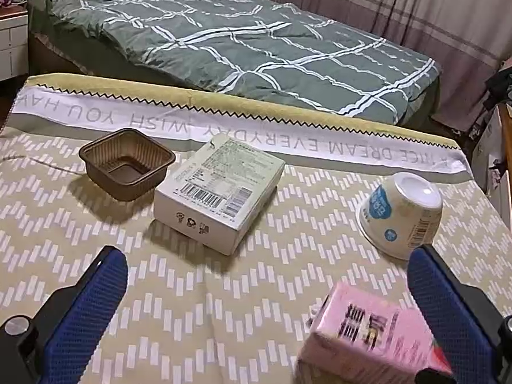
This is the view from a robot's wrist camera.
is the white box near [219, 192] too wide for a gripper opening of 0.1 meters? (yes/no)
No

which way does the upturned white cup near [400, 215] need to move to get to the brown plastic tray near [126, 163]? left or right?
Left

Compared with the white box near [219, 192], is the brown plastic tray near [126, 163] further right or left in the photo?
Left

